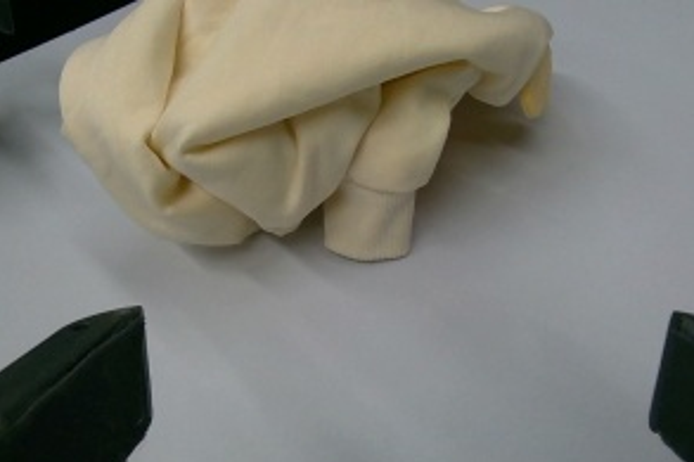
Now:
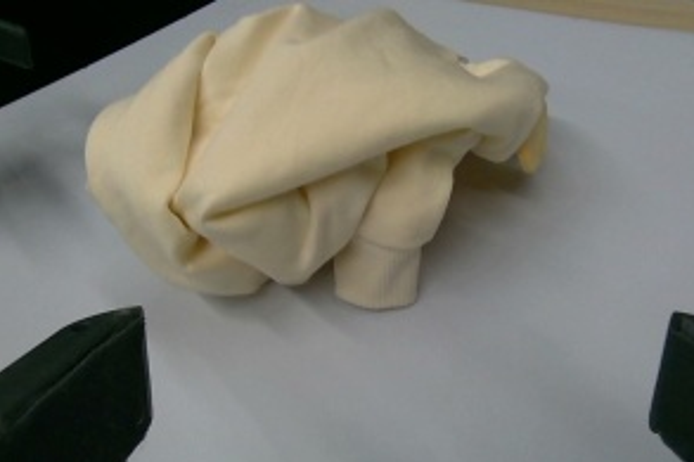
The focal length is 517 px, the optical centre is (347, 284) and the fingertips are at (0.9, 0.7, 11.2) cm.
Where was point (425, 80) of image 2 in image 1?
[422, 7]
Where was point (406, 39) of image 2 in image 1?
out of view
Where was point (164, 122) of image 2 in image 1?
[143, 54]
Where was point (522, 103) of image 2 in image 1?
[525, 36]
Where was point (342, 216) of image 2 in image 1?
[331, 156]
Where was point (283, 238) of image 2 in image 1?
[268, 176]
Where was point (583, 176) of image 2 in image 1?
[587, 129]
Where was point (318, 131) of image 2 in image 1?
[306, 59]
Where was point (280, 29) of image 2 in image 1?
out of view
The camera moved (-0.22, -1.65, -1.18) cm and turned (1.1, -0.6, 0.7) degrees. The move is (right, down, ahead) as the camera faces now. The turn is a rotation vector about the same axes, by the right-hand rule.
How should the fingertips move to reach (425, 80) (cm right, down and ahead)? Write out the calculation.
In image 1: (422, 7)
Lens distortion: small
Corrected for the turn = (422, 7) rotated by (-1.1, 0.6, -0.7) degrees = (423, 18)
Disparity in y = 18 - 80 = -62 px
Pixels from centre = 18 - 284 = -266 px
Depth = (focal length * move down - pixels from centre * move ahead) / disparity = (517 * (-1.65) - (-266) * (-1.18)) / (-62) = (-853.05 - 313.88) / (-62) = -1166.93 / (-62) = 18.8 cm
Right of the camera = (x - centre x) * depth / focal length = (425 - 347) * 18.8 / 517 = 2.8 cm
Down from the camera = (y - centre y) * depth / focal length = (80 - 284) * 18.8 / 517 = -7.4 cm
Offset = (right, down, depth) - fingertips = (2.8, -7.4, 18.8) - (0.9, 0.7, 11.2) = (1.9, -8.1, 7.6) cm
Would closing now pinch that exact spot? no
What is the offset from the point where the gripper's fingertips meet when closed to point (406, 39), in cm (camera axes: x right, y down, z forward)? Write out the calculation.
In image 1: out of view, so can't triangulate
Depth ~ 21.3 cm
Right of the camera = (x - centre x) * depth / focal length = (406 - 347) * 21.3 / 517 = 2.4 cm
Down from the camera = (y - centre y) * depth / focal length = (39 - 284) * 21.3 / 517 = -10.1 cm
Offset = (right, down, depth) - fingertips = (2.4, -10.1, 21.3) - (0.9, 0.7, 11.2) = (1.5, -10.8, 10.1) cm
Would closing now pinch that exact spot? no
